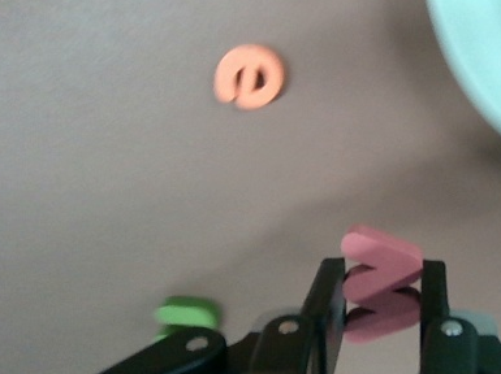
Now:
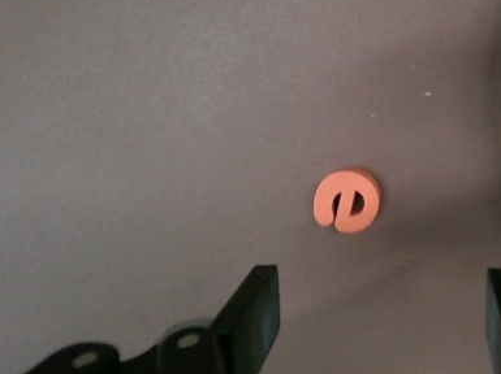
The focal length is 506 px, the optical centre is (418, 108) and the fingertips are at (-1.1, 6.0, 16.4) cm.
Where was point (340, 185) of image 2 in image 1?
[242, 60]
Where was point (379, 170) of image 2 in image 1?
[281, 47]
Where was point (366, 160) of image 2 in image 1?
[267, 38]
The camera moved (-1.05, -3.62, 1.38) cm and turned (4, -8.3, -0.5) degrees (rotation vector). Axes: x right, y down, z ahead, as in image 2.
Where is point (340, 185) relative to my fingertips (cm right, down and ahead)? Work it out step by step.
In image 1: (242, 60)
Lens distortion: small
Without the rotation = (242, 60) rotated by (-4, 8.3, 0.5) degrees = (322, 96)
Parallax in y = 96 - 185 = -89 px
Pixels from centre = 96 - 108 = -12 px
Depth = (focal length * move down - pixels from centre * move ahead) / parallax = (506 * (-3.62) - (-12) * 1.38) / (-89) = (-1831.72 - (-16.56)) / (-89) = -1815.16 / (-89) = 20.4 cm
Right of the camera = (x - centre x) * depth / focal length = (340 - 418) * 20.4 / 506 = -3.1 cm
Down from the camera = (y - centre y) * depth / focal length = (185 - 108) * 20.4 / 506 = 3.1 cm
Offset = (right, down, depth) - fingertips = (-3.1, 3.1, 20.4) - (-1.1, 6.0, 16.4) = (-2.0, -2.9, 4.0) cm
Would the fingertips close on that exact spot? no
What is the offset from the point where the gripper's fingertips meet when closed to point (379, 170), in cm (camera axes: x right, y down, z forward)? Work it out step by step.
In image 1: (281, 47)
Lens distortion: small
Without the rotation = (281, 47) rotated by (-4, 8.3, 0.5) degrees = (358, 83)
Parallax in y = 83 - 170 = -87 px
Pixels from centre = 83 - 108 = -25 px
Depth = (focal length * move down - pixels from centre * move ahead) / parallax = (506 * (-3.62) - (-25) * 1.38) / (-87) = (-1831.72 - (-34.5)) / (-87) = -1797.22 / (-87) = 20.7 cm
Right of the camera = (x - centre x) * depth / focal length = (379 - 418) * 20.7 / 506 = -1.6 cm
Down from the camera = (y - centre y) * depth / focal length = (170 - 108) * 20.7 / 506 = 2.5 cm
Offset = (right, down, depth) - fingertips = (-1.6, 2.5, 20.7) - (-1.1, 6.0, 16.4) = (-0.5, -3.5, 4.3) cm
Would the fingertips close on that exact spot? no
